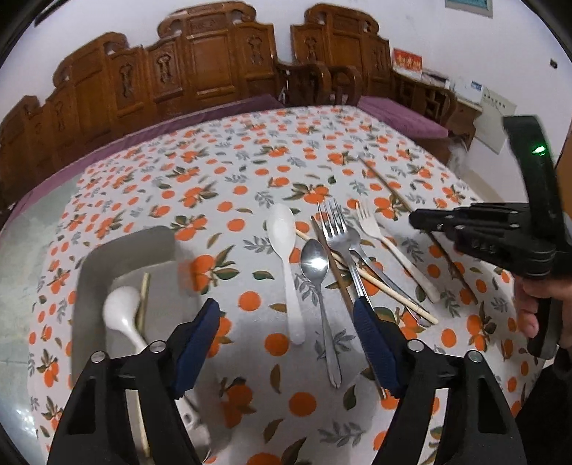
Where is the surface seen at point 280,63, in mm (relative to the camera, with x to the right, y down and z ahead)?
(-27, -822, 868)

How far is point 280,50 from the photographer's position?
3.220ft

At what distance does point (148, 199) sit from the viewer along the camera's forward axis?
311 millimetres

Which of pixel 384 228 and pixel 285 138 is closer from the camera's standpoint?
pixel 384 228

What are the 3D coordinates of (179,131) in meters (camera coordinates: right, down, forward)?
(-0.283, -0.273, 0.509)

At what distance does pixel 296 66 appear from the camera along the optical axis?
73.0 cm

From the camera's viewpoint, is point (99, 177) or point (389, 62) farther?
point (389, 62)

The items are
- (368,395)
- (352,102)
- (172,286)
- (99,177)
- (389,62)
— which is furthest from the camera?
(389,62)

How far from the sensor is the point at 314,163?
368 mm

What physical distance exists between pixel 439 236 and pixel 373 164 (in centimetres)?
18.1

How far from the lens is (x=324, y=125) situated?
494mm

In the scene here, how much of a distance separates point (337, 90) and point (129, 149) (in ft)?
2.537

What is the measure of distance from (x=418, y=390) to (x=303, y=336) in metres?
0.142

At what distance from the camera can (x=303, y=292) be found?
209 mm

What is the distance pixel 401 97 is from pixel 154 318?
162.7cm

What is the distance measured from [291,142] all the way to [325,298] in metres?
0.324

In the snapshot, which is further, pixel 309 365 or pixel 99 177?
pixel 99 177

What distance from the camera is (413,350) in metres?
0.064

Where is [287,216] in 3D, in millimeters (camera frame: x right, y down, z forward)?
(2, -19, 273)

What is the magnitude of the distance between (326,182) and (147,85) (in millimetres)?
1148

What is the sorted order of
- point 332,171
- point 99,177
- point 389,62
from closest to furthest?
point 332,171 → point 99,177 → point 389,62

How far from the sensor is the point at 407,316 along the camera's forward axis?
18.6 cm

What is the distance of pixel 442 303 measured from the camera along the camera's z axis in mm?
192
